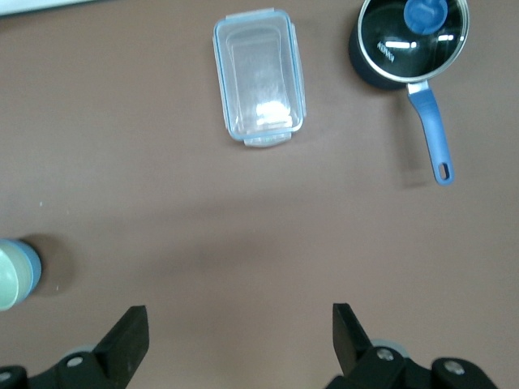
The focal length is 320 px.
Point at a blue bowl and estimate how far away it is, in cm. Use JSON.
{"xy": [32, 263], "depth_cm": 60.5}
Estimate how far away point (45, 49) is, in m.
0.61
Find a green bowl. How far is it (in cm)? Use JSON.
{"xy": [6, 279], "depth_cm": 57.5}
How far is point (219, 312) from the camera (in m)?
0.65
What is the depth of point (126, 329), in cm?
12.5
